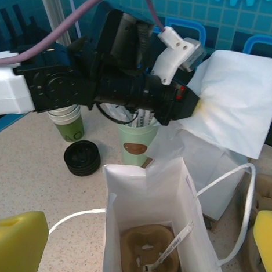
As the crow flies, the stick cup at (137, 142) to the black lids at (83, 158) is 168 mm.
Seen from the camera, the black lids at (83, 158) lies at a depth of 610 mm.
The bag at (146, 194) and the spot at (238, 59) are 299 mm apart.
